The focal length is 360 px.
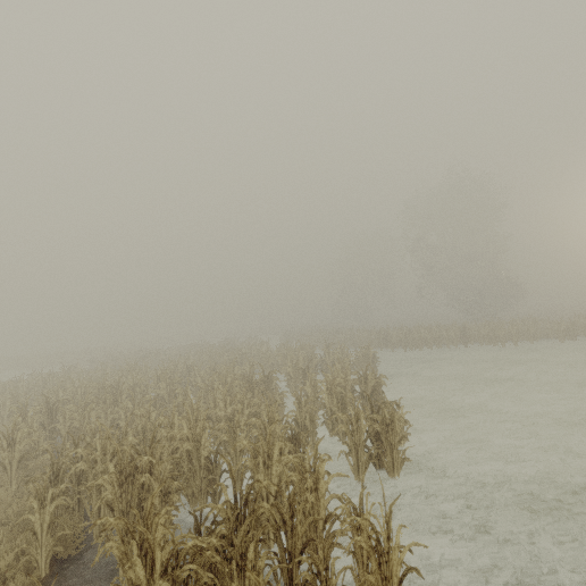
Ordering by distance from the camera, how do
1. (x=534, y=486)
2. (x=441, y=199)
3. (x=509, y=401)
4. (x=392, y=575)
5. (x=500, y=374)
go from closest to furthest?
(x=392, y=575) < (x=534, y=486) < (x=509, y=401) < (x=500, y=374) < (x=441, y=199)

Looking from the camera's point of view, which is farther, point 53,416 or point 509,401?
point 509,401

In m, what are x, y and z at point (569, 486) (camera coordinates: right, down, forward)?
(5.80, 4.05, 7.53)

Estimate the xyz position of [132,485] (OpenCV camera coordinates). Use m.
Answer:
(-2.68, 3.23, 6.37)

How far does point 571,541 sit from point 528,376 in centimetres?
1289

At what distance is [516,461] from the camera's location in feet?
29.0

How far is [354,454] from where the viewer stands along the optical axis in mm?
8331

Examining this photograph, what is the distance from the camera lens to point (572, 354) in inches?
826

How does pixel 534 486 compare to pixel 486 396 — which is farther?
pixel 486 396

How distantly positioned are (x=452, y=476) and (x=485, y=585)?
3375 mm

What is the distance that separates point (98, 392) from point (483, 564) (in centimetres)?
1472

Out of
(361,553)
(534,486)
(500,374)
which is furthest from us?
(500,374)

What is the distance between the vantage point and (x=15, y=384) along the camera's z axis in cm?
1902

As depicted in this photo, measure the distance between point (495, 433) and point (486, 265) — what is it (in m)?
34.0

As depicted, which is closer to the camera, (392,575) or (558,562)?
(392,575)

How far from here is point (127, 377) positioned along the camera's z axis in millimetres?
18681

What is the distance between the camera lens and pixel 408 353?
27.5m

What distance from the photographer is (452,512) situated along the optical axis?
702 centimetres

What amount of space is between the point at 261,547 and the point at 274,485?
1798mm

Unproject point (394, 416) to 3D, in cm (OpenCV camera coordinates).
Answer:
(235, 282, 836)

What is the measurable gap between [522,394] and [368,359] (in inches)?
310

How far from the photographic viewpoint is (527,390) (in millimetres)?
14783

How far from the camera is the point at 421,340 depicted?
27848 millimetres
